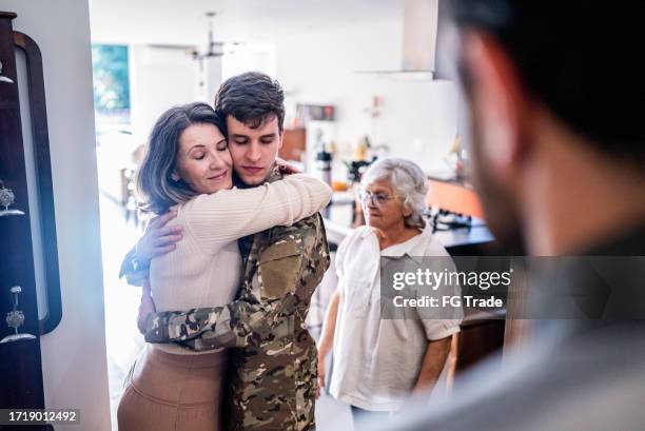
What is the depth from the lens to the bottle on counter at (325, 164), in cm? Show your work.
Edges: (324, 145), (323, 180)
Physical size parallel to the image plane ≈ 24.3 cm
Size in pixels = √((324 − 323)² + (180 − 145)²) = 35 px
Focal length ≈ 530 px
Depth = focal length × physical size ÷ size in pixels = 530 × 24.3 ÷ 35 = 368.0 cm
